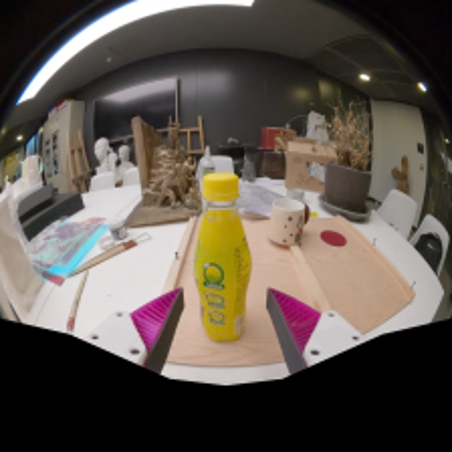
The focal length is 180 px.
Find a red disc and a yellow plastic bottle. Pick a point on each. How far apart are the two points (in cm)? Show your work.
Red disc: at (335, 239), depth ≈ 46.1 cm
Yellow plastic bottle: at (222, 257), depth ≈ 15.3 cm
Gap across the image ≈ 33.6 cm
Depth gap = 46.1 − 15.3 = 30.8 cm
Straight-line distance = √(gap across the image² + depth gap²) = √(33.6² + 30.8²) = 45.6 cm
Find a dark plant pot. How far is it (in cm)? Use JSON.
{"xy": [348, 188], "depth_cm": 55.0}
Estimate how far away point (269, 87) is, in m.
2.004
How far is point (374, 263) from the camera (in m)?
0.341
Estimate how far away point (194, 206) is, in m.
0.603
